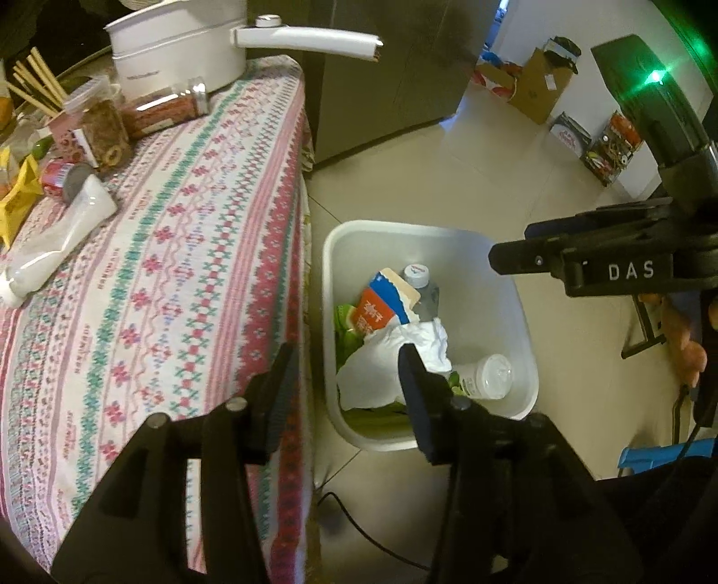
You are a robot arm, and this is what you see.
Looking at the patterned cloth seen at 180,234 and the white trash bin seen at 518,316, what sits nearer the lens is the patterned cloth.
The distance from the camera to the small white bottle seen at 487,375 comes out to 256 mm.
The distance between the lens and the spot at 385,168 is 761 mm.
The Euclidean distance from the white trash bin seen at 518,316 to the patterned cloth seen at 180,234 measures 344 mm.
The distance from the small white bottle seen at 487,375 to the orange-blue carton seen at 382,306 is 143 mm.
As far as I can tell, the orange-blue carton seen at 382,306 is 310 mm from the camera.
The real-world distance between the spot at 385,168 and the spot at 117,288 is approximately 750 mm.
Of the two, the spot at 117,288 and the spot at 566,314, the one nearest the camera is the spot at 117,288.
